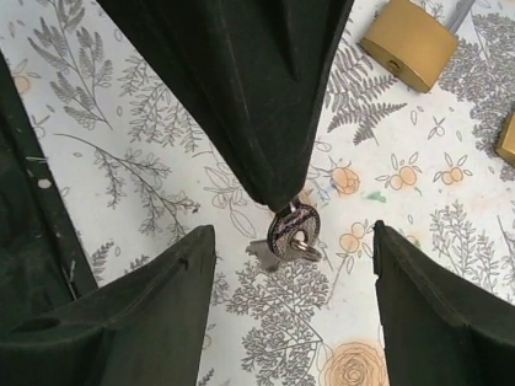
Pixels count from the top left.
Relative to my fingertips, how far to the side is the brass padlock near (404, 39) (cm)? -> Right by 7.0 cm.
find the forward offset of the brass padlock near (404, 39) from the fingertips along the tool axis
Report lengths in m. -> About 0.188 m.
